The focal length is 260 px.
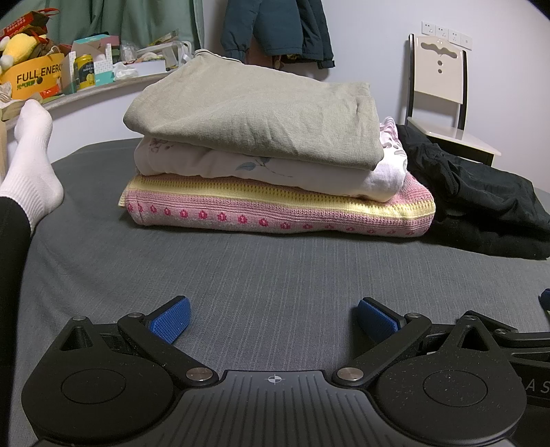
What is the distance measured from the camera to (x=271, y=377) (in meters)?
0.061

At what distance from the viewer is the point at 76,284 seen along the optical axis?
153 millimetres

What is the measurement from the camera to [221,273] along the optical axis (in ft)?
0.553

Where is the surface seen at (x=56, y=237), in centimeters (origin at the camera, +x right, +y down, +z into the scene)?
(-23.4, -0.1, 20.1)

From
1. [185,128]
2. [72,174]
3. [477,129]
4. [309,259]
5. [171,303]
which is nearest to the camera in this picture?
[171,303]

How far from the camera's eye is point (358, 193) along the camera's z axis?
0.563 ft

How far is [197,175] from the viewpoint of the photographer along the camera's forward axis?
7.31 inches

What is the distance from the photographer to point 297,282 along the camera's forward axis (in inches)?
6.36

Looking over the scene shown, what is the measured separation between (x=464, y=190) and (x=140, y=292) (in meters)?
0.247

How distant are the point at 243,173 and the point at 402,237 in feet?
0.451

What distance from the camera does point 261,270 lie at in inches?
6.71

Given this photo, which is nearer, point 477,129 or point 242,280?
point 242,280

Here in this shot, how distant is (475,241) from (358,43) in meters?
1.396

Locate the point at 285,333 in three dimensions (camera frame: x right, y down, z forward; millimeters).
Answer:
(6, 52, 132)

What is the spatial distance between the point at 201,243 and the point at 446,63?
156.2cm

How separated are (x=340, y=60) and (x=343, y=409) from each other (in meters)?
1.517

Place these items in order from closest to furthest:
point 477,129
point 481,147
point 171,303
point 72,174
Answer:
1. point 171,303
2. point 72,174
3. point 481,147
4. point 477,129

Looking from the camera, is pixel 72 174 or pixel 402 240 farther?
pixel 72 174

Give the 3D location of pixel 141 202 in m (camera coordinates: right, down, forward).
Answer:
(-0.113, -0.030, 0.198)

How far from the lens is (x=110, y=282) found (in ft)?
0.518

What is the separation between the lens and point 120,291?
15.2 cm

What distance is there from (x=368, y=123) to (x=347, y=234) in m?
0.088

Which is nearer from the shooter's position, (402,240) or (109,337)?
(109,337)
